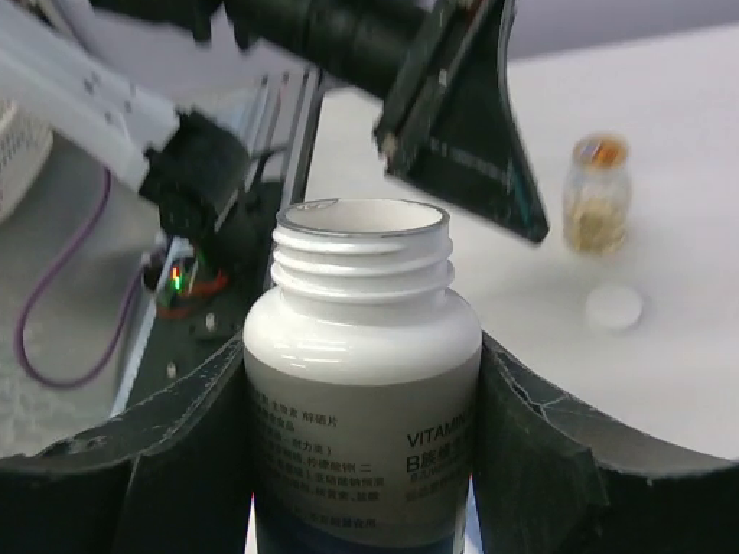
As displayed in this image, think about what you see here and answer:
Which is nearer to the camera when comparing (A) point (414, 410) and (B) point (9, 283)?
(A) point (414, 410)

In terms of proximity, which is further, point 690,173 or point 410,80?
point 690,173

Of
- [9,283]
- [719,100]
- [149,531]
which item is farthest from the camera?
[9,283]

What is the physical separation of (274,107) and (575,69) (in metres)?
0.358

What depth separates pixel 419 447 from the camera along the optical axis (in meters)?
0.104

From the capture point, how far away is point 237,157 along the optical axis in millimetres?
470

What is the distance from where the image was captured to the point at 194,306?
52.5 centimetres

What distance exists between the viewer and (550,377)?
1.351 feet

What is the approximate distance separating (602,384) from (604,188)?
0.141m

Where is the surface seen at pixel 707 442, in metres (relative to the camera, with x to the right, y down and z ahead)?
(0.219, 0.107, 0.360)

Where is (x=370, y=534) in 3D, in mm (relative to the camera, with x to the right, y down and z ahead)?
(0, 49, 106)

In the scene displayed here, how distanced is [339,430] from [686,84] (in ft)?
2.000

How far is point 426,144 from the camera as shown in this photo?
0.874 feet

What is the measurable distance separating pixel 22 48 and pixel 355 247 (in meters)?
0.412

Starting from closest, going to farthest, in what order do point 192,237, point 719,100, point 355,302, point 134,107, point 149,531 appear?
point 149,531 < point 355,302 < point 134,107 < point 192,237 < point 719,100

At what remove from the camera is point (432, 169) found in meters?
0.274

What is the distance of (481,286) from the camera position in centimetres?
47.4

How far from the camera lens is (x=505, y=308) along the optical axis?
0.456 meters

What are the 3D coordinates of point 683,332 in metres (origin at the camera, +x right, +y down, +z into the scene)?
(0.229, 0.041, 0.408)

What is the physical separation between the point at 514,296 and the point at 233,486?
38.2 centimetres

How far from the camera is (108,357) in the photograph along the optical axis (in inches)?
20.58

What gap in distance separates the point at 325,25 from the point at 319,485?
0.242 m

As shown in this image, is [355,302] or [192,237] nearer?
[355,302]
